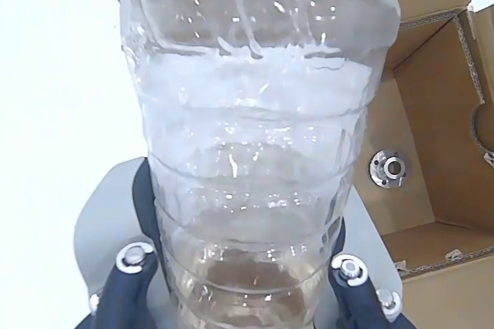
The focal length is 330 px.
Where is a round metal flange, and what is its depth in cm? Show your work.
Location: (389, 169)
Opposite edges: (374, 155), (402, 184)
Size in pixels = sqrt((402 - 374)**2 + (184 - 155)**2) = 40 px
Actual size ~ 5.8 cm
Distance = focal length * actual size / size in pixels = 330 * 5.8 / 40 = 47.9 cm
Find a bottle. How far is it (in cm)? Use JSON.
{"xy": [260, 25], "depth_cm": 6.7}
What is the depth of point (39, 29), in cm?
47.7
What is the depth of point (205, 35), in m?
0.069
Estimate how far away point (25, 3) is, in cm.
47.8
